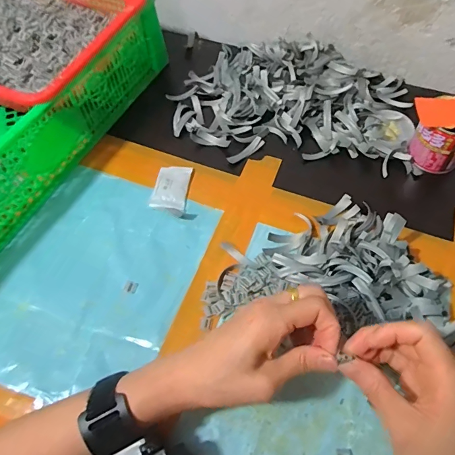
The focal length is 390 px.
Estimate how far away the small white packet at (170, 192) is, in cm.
47.3
